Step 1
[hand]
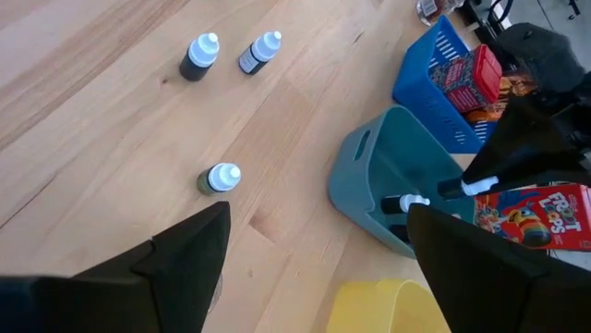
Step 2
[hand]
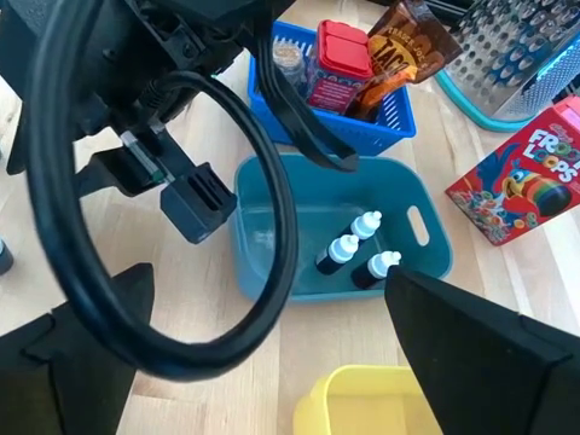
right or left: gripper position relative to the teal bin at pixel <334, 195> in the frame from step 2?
left
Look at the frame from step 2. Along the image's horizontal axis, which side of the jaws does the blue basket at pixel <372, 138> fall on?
right
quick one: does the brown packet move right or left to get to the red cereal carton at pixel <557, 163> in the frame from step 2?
right
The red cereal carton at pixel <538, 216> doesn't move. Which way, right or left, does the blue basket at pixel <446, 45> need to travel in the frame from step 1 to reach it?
right
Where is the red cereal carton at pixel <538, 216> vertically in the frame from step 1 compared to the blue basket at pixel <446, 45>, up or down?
down
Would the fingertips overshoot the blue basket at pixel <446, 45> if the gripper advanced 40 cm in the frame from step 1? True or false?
true
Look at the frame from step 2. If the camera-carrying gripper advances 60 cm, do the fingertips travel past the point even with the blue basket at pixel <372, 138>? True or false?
true
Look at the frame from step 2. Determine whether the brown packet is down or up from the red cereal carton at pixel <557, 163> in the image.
up
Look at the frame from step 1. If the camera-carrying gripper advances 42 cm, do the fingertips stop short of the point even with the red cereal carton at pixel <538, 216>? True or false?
false
